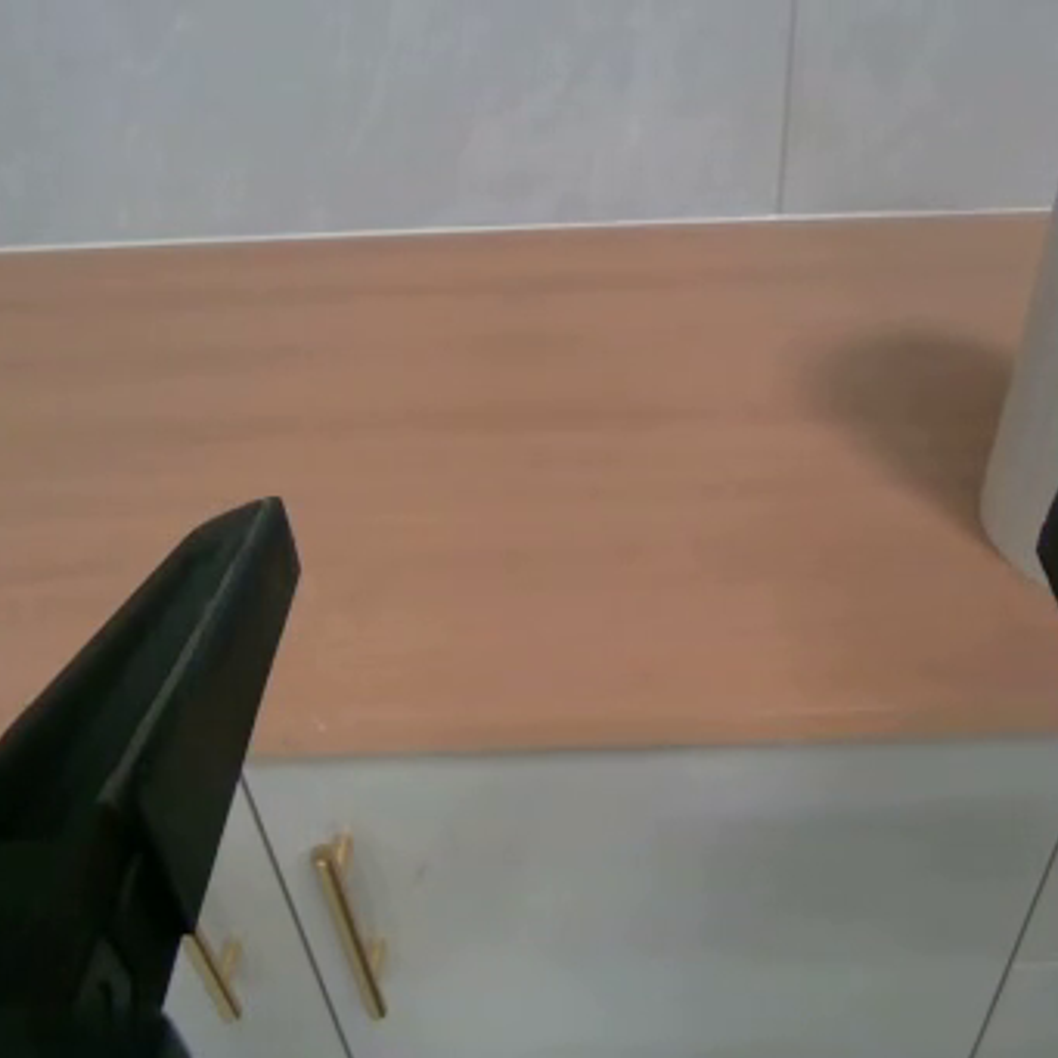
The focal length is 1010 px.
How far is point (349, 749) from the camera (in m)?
0.42
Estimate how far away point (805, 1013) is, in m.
0.62
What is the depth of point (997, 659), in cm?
44.8
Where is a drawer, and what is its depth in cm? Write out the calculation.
Pixel: (715, 916)
Endpoints: (306, 930), (1026, 909)
Apparent span = √((1026 − 306)² + (930 − 909)²) = 720 px
Real span ≈ 39.1 cm
Distance from the camera = focal length × real span ÷ apparent span = 1010 × 39.1 ÷ 720 = 54.8 cm
